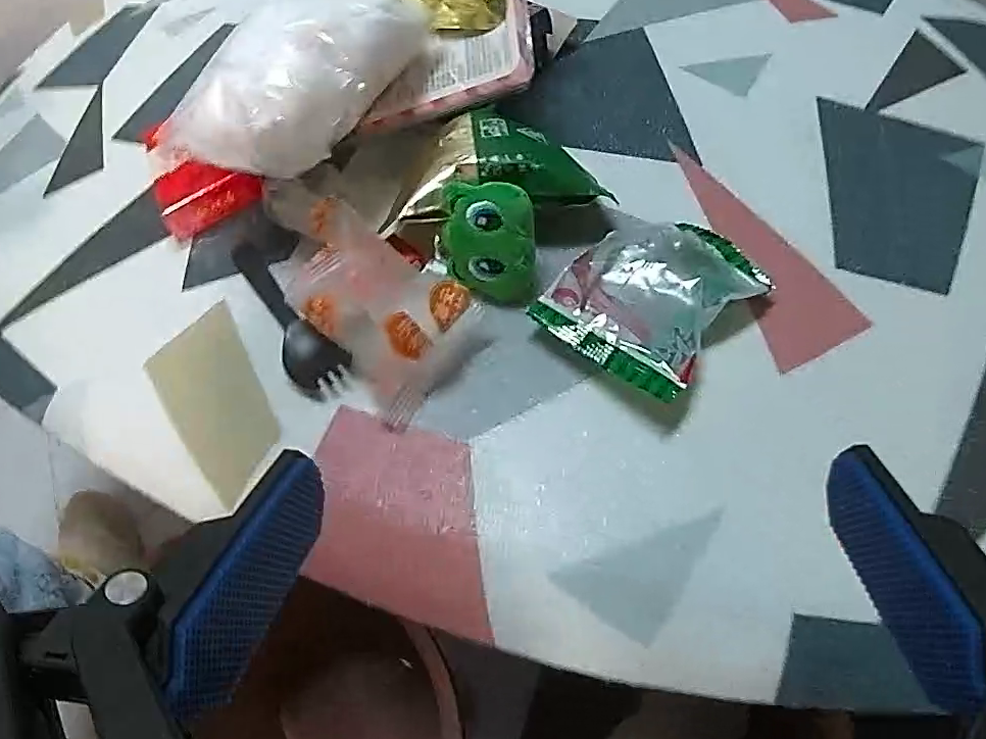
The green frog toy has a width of 0.040 m.
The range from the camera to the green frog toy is 0.242 m.
